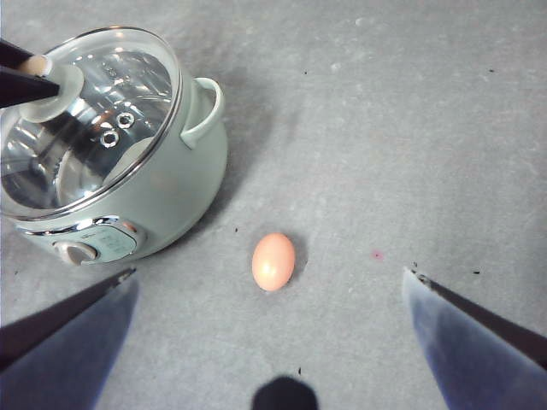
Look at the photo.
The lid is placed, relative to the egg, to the left in this shot.
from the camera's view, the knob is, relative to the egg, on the left.
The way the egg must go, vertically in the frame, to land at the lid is up.
